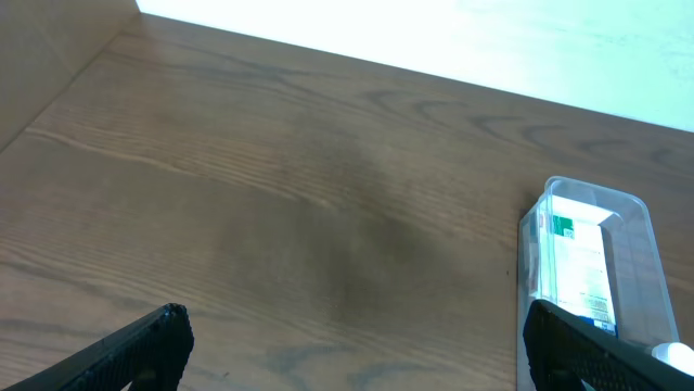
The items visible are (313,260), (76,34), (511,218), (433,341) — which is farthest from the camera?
(76,34)

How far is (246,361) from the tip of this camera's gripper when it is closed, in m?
0.37

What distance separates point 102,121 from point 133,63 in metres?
0.14

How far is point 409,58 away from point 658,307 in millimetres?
535

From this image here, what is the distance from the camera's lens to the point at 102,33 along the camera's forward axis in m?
0.65

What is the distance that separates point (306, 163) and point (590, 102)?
55.2 centimetres

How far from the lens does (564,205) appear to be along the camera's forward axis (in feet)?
1.63

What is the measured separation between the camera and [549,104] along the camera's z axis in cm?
67.4

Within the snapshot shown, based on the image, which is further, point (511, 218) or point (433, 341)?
point (511, 218)

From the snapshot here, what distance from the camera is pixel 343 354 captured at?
0.42 meters

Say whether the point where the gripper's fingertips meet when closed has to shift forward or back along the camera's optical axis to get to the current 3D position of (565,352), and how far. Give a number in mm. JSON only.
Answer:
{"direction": "back", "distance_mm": 25}

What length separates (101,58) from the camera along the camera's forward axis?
0.65 metres

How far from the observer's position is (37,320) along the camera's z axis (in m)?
0.41

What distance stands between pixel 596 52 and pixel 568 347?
691 millimetres

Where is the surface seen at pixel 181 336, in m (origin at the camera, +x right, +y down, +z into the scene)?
(-0.046, 0.039, 0.097)

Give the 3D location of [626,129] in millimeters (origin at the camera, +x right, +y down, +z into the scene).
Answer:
(522, -125, 655)

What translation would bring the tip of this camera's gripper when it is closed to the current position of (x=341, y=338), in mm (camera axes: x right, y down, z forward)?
(-9, 140, 335)

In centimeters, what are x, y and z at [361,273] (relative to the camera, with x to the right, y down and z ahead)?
(1.7, 10.3, 47.5)

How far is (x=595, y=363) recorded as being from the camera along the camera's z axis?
0.06 meters

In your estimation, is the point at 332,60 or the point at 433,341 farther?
the point at 332,60

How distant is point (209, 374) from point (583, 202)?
0.53m

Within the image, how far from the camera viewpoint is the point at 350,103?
2.077 feet

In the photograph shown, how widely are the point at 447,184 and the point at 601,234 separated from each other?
0.733ft

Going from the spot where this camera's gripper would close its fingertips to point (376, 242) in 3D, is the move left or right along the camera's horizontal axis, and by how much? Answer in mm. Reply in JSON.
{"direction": "right", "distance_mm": 41}

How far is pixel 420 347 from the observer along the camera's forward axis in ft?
1.42

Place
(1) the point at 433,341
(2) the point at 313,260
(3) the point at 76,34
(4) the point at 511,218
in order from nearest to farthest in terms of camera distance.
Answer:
1. (1) the point at 433,341
2. (2) the point at 313,260
3. (4) the point at 511,218
4. (3) the point at 76,34

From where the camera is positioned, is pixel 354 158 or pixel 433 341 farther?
pixel 354 158
